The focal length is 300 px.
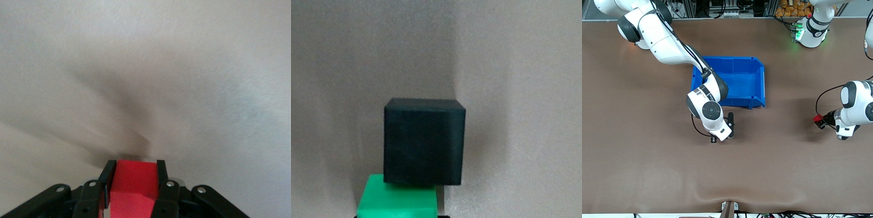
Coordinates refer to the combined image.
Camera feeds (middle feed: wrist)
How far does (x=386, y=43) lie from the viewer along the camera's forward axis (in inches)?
6.14

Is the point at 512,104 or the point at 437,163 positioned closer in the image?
the point at 437,163

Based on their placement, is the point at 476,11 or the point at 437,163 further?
the point at 476,11

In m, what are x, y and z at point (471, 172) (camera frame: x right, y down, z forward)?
(0.019, 0.035, 0.168)

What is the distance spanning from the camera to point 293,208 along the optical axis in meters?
0.17

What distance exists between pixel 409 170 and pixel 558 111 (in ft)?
0.29

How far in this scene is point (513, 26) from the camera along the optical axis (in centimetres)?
15.8

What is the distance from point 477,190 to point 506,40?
8.3cm

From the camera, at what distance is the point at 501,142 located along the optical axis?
0.17 metres

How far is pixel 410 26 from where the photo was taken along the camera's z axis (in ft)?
0.51

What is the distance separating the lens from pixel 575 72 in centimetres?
16.3

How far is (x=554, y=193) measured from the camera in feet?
0.56

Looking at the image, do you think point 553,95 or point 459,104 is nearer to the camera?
point 459,104

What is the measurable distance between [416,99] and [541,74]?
6.7 cm

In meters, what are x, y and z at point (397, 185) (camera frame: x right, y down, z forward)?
(-0.019, 0.037, 0.145)

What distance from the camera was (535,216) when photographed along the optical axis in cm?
17.3

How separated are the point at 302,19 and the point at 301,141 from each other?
64 mm

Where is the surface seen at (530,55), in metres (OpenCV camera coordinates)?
(0.049, -0.028, 0.161)

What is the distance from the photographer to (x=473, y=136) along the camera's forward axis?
0.541 ft

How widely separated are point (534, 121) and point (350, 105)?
99 millimetres

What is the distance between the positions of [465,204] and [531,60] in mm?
87
